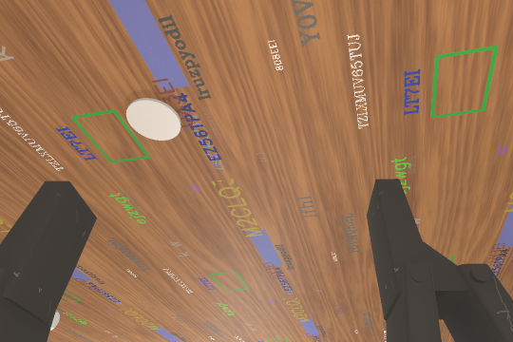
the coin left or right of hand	left
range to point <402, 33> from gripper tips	0.094m
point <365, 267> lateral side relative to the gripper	right
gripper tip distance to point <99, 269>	0.248m
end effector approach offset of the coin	0.065m
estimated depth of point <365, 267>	0.289m
